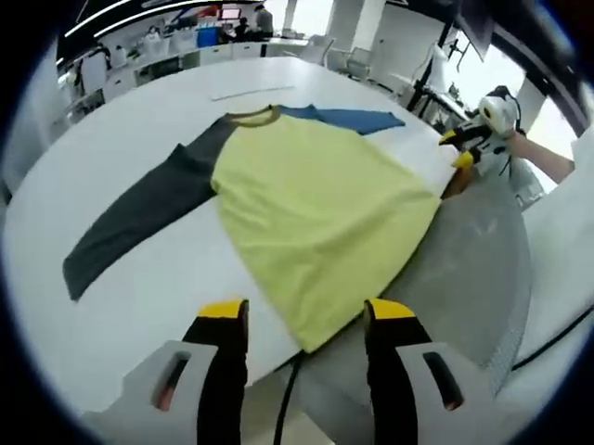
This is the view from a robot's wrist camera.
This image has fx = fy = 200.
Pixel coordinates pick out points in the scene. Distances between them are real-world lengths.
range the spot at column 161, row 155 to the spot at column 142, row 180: 6.9 centimetres
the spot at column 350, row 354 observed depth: 17.2 centimetres
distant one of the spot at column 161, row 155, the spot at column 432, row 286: the spot at column 161, row 155
